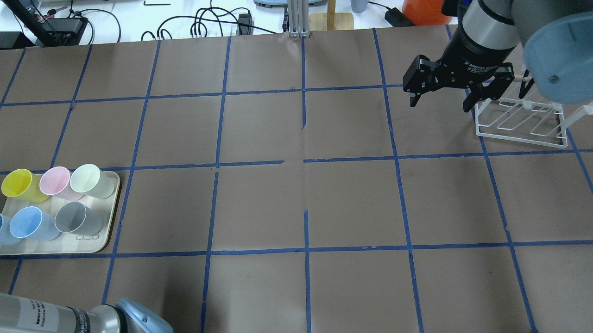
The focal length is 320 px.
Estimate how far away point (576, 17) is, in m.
0.25
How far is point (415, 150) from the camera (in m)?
0.88
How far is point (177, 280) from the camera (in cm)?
77.1
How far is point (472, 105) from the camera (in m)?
0.54
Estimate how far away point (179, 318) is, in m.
0.74
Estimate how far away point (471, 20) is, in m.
0.39
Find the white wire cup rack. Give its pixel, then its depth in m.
(534, 122), 0.888 m
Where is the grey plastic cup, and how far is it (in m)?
(72, 217), 0.803 m
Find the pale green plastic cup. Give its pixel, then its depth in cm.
(88, 179), 85.0 cm
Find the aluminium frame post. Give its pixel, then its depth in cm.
(299, 10), 97.1 cm
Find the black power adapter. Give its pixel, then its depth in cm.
(395, 17), 115.6 cm
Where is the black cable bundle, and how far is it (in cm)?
(242, 19), 121.5 cm
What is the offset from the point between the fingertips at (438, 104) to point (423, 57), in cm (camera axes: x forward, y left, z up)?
-8.8, 6.1, 5.3
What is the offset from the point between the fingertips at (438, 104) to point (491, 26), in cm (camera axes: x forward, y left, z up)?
-19.8, 2.6, 5.1
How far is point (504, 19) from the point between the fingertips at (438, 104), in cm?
22.0
